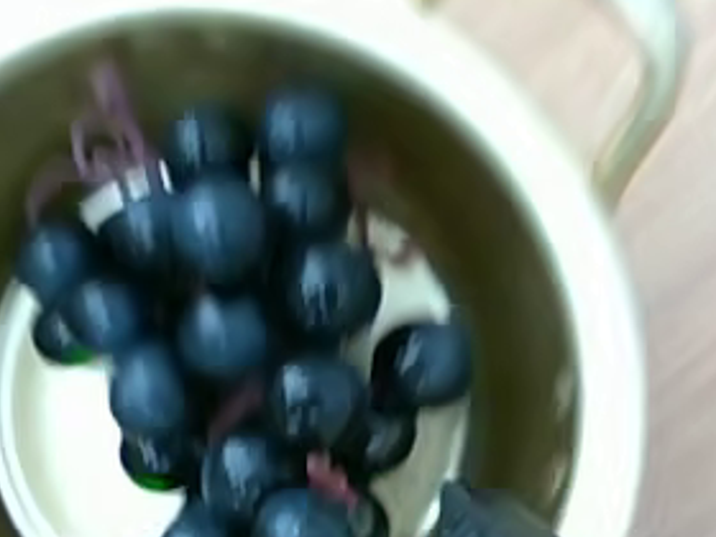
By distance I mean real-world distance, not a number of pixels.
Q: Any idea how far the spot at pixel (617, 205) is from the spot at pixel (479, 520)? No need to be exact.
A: about 6 in
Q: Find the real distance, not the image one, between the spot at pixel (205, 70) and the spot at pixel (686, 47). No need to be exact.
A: about 5 in
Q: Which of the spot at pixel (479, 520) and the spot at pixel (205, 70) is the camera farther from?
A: the spot at pixel (205, 70)
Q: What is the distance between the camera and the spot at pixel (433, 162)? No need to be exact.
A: about 8 in
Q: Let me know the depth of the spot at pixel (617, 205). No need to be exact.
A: about 10 in
